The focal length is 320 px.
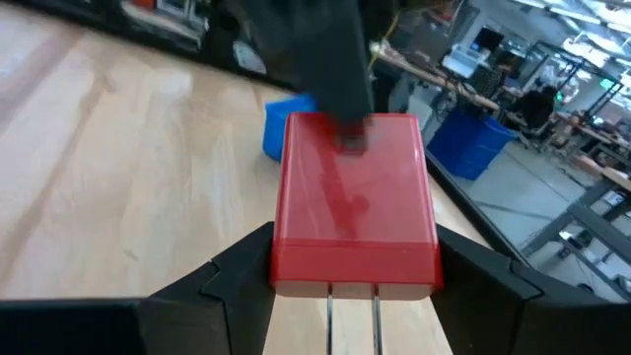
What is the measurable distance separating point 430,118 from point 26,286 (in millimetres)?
3223

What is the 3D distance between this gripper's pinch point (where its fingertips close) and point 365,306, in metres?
0.177

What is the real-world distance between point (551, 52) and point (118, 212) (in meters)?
5.976

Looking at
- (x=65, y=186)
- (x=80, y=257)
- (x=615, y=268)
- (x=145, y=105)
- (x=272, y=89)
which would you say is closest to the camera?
(x=80, y=257)

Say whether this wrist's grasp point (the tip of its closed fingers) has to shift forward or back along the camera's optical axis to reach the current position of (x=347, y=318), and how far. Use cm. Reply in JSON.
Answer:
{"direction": "forward", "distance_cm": 13.4}

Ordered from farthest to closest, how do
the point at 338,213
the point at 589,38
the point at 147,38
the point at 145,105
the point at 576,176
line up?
the point at 576,176
the point at 589,38
the point at 147,38
the point at 145,105
the point at 338,213

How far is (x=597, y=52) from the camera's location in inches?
170.18

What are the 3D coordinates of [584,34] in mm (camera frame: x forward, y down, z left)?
(4368, -2003, -3693)

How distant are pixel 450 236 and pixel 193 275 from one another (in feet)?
0.222

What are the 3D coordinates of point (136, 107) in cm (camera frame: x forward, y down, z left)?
(34.1, -7.6, 19.4)

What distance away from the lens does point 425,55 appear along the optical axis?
273.2 cm

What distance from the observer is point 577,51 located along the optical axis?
4455 mm

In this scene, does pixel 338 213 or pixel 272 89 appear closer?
pixel 338 213

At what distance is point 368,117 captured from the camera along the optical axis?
9.9 cm

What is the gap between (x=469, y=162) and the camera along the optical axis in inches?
126.27

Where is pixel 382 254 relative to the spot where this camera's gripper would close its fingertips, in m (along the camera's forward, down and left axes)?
(-0.027, 0.001, -0.006)

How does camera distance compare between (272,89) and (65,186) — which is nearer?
(65,186)

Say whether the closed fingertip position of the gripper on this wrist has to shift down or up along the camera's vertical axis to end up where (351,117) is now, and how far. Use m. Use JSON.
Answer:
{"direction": "up", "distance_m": 0.037}

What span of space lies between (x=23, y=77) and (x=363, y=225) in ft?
1.249

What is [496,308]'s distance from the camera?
65 millimetres

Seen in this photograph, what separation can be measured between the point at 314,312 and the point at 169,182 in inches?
6.43

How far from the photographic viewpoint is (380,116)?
0.342 ft

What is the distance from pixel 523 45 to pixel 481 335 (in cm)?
600.5

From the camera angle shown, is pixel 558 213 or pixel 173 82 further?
pixel 558 213

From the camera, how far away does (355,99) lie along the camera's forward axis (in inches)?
3.77

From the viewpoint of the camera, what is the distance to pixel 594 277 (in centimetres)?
255.2

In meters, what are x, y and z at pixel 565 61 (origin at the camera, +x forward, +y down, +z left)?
(4.552, -1.692, -3.583)
